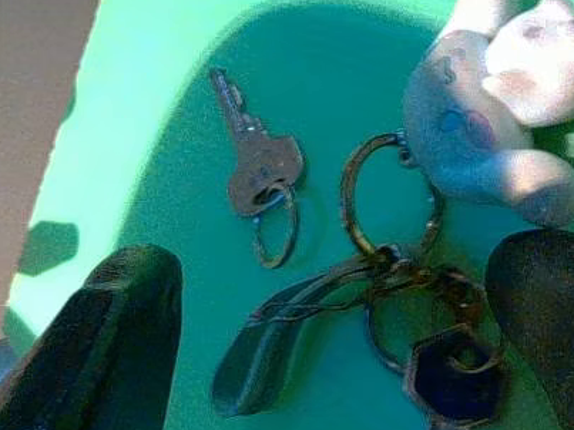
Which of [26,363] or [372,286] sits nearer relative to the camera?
[26,363]

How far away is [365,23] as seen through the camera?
5.69 inches

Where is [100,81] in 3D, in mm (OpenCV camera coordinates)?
(-74, -53, 233)

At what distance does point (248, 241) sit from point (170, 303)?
0.227 ft

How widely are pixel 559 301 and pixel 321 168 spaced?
0.252 feet

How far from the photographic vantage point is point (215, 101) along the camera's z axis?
0.181 metres

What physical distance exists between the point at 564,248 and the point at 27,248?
0.763 feet

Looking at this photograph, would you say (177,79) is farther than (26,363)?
Yes

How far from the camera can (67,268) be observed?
0.766 feet

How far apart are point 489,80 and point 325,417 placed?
0.259 ft

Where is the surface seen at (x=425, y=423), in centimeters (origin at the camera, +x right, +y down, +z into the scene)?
(2.7, 4.1, 11.2)

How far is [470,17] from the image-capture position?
4.28 inches

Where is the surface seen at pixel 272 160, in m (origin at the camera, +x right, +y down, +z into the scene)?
(-0.004, -0.015, 0.156)

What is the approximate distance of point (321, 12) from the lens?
6.11 inches

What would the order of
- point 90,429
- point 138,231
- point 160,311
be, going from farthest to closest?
1. point 138,231
2. point 160,311
3. point 90,429

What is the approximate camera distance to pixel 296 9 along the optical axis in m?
0.161

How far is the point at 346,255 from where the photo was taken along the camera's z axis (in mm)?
132

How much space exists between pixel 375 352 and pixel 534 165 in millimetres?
51

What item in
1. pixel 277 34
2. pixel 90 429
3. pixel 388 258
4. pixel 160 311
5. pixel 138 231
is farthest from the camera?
pixel 138 231

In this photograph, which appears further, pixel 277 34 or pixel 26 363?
pixel 277 34

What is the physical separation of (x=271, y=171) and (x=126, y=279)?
0.078 meters

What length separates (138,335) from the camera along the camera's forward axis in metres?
0.076

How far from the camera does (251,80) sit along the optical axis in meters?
0.170
